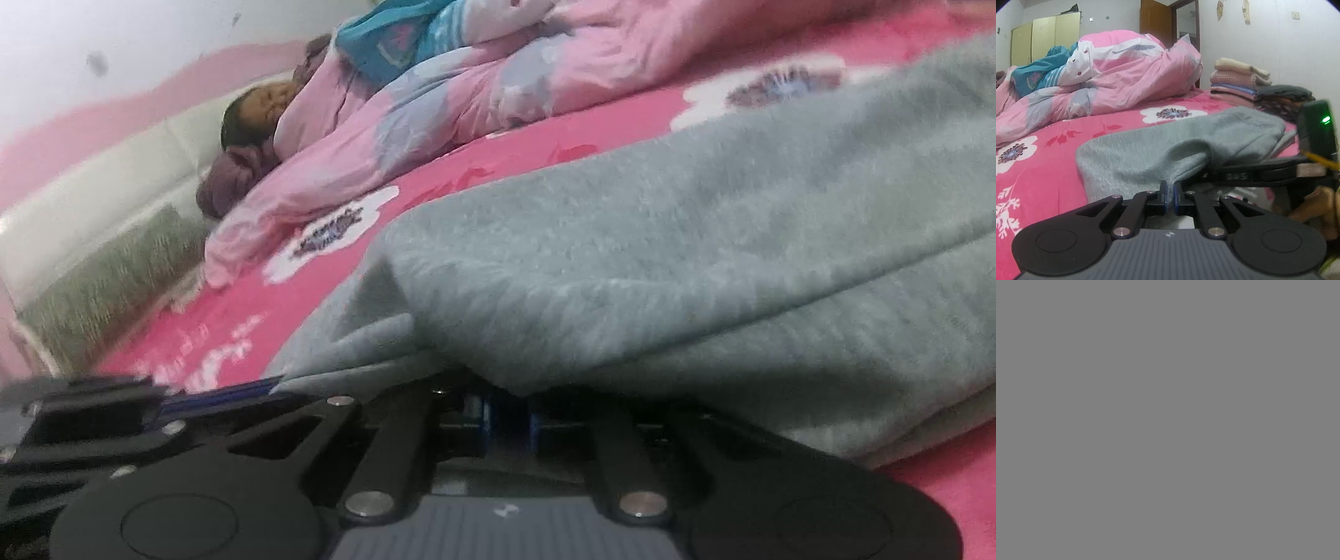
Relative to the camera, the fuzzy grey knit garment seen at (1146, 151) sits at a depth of twenty-nine centimetres.
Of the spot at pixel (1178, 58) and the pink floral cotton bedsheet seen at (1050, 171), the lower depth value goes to the pink floral cotton bedsheet seen at (1050, 171).
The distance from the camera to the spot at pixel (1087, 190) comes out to nineteen centimetres.
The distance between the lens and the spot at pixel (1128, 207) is eight centimetres.
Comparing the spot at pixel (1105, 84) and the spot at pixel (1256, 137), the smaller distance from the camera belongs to the spot at pixel (1256, 137).
